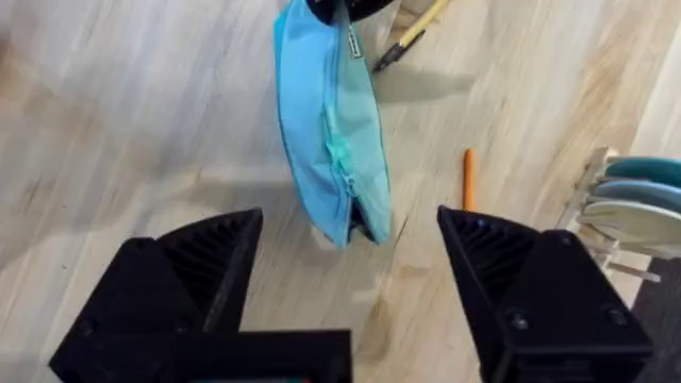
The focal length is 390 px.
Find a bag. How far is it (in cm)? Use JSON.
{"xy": [330, 120], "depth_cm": 30.3}
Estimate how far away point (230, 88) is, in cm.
36.9
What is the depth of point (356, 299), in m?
0.408
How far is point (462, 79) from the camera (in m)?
0.413
